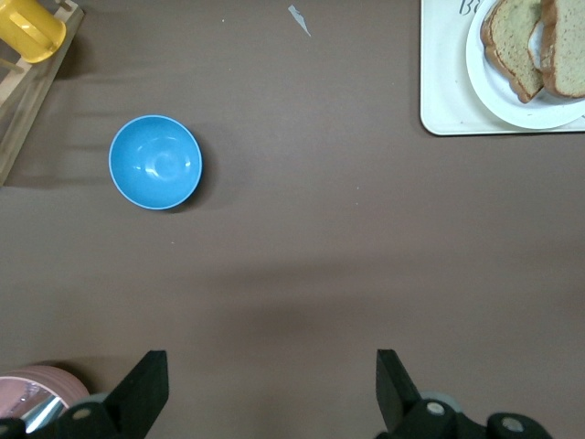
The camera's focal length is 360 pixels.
**Question:** Along the viewing direction, how far away is pixel (284, 133)? Give it in inches. Tell me briefly.
**Answer:** 21.7 in.

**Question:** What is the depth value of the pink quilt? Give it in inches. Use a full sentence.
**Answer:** I can't tell, because I don't see any pink quilt.

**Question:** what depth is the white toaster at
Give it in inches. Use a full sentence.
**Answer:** This image doesn't seem to have a white toaster in it.

**Question:** Taking 16 in as the threshold, is pixel (406, 17) beyond it from the camera? Write 1 for yes and 0 for no.
**Answer:** 1

**Question:** Where in the image can you see the plate?
**Answer:** (497, 96)

**Question:** Is the tray in excess of 30 in from the lens? Write 1 for yes and 0 for no.
**Answer:** 0

